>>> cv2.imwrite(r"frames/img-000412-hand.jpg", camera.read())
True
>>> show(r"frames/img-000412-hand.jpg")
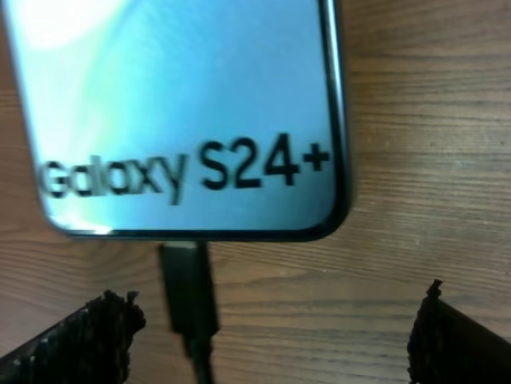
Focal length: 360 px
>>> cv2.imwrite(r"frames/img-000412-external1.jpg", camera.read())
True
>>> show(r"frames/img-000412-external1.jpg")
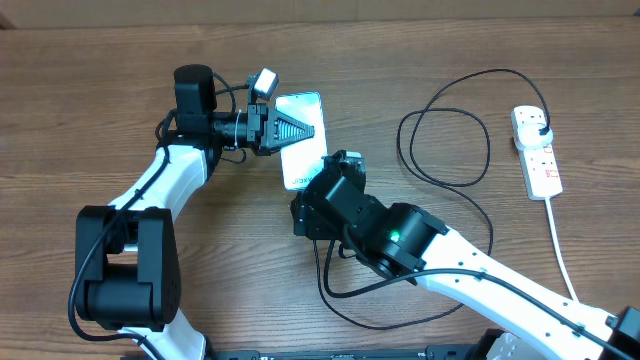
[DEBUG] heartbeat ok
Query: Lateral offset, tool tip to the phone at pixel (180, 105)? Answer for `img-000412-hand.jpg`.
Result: Left 0.017 m.
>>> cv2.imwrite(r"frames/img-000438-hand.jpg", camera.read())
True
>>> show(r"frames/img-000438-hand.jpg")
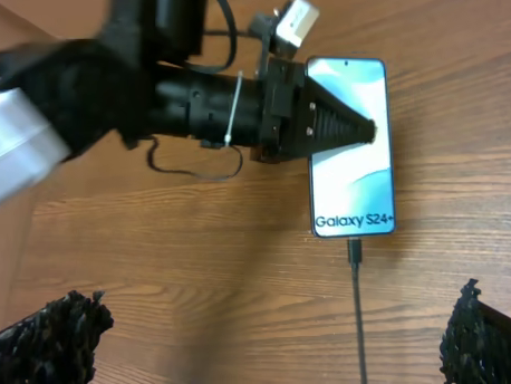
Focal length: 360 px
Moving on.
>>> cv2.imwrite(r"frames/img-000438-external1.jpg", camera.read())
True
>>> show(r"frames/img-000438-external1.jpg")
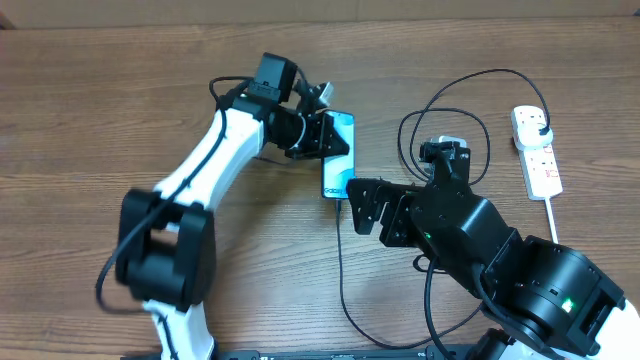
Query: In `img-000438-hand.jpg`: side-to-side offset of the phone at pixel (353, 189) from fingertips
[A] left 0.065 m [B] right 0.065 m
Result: [B] right 0.065 m
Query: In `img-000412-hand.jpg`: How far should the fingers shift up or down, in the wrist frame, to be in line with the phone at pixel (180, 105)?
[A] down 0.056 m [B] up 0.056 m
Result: [B] up 0.056 m
